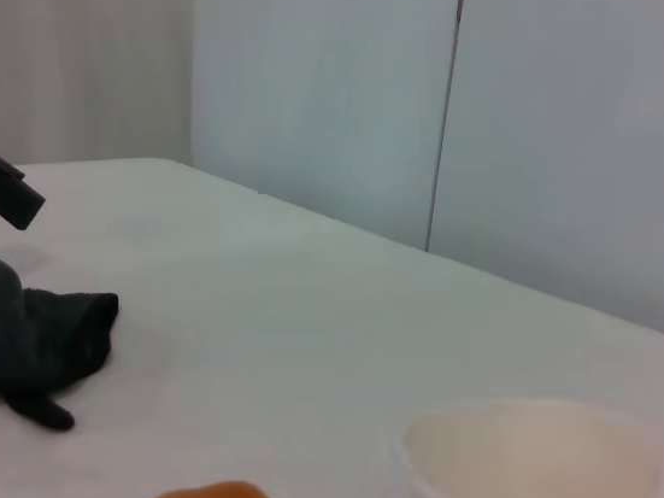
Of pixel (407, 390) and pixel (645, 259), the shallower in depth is pixel (407, 390).
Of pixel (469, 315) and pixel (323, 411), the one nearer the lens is pixel (323, 411).
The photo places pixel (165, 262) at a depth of 0.520 m.
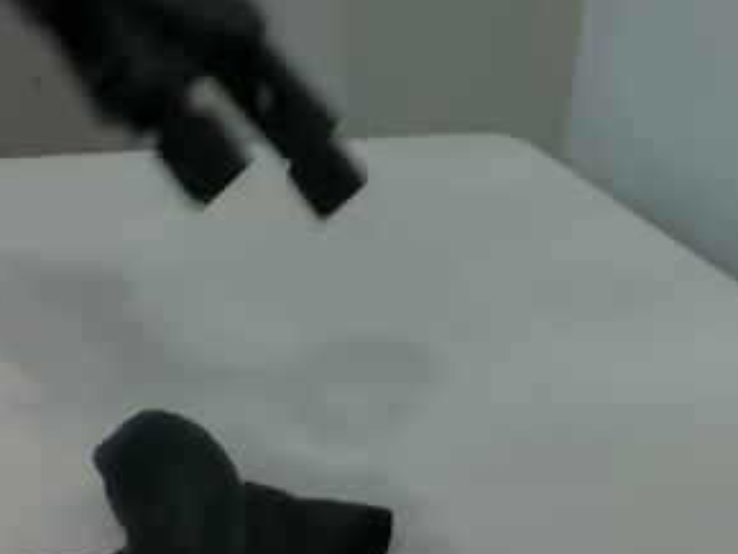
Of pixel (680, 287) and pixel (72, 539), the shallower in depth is pixel (72, 539).
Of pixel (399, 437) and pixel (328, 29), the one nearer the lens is pixel (399, 437).
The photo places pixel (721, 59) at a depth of 0.801 m.
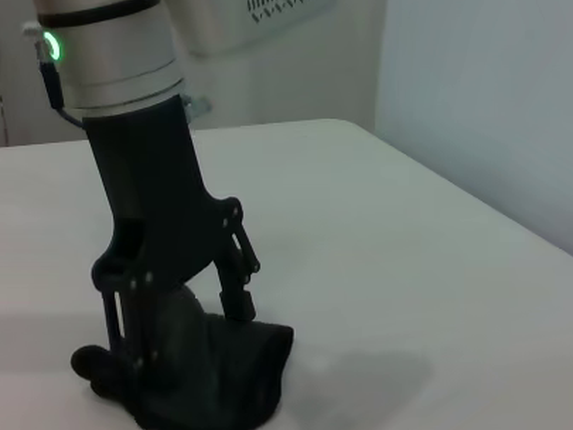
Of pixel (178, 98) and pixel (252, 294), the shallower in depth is pixel (178, 98).
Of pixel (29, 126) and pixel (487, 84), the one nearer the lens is pixel (487, 84).
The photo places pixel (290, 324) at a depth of 0.537 m.
